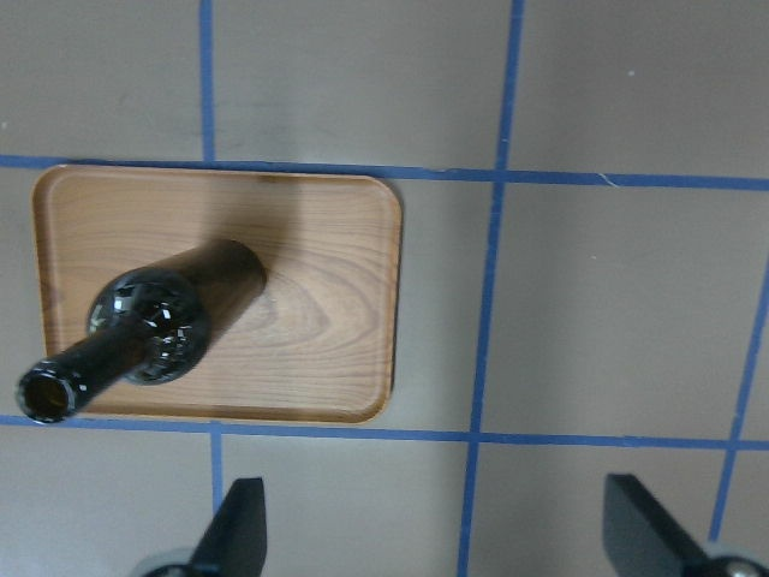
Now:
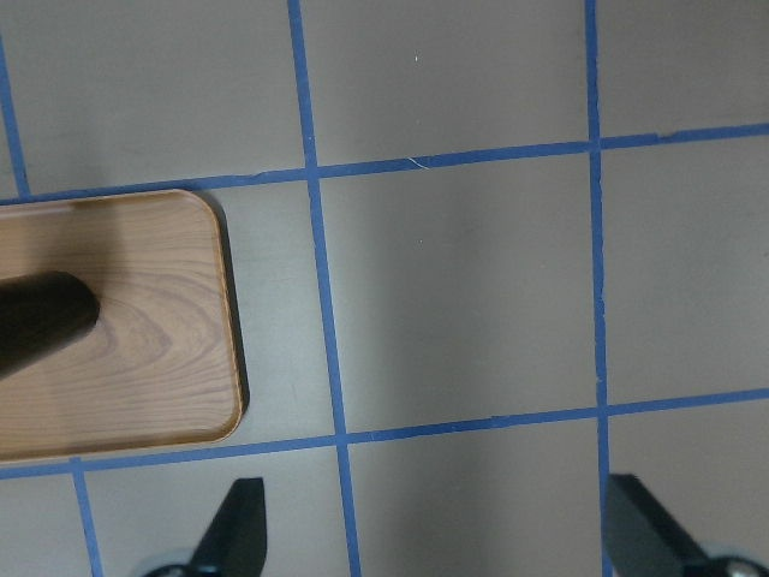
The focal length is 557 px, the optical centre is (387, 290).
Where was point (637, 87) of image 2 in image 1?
out of view
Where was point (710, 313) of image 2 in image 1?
out of view
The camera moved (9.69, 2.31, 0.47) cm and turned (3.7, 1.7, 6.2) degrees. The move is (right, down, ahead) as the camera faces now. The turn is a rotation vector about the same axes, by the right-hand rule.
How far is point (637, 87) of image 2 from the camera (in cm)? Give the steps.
Match in image 1: out of view, so can't triangulate
Depth: about 47.5 cm
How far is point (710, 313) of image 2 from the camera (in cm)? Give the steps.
Match in image 1: out of view, so can't triangulate
Depth: about 50.8 cm
